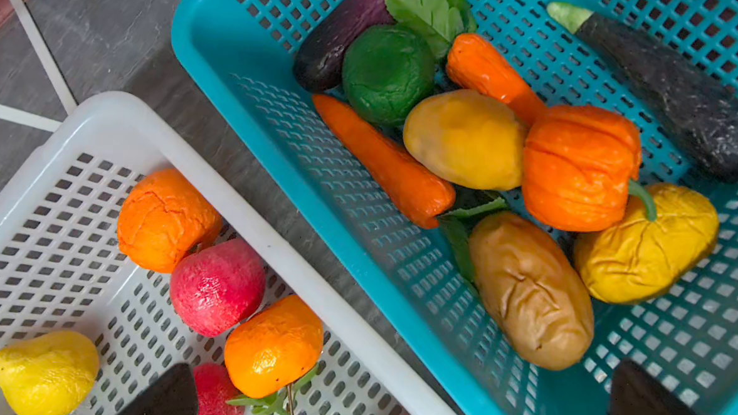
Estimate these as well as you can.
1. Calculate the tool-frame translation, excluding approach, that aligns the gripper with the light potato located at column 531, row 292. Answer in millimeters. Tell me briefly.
Move 75 millimeters right and 80 millimeters down.
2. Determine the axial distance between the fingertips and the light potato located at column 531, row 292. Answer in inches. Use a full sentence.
The approach-axis offset between the TCP and the light potato located at column 531, row 292 is 4.3 inches.
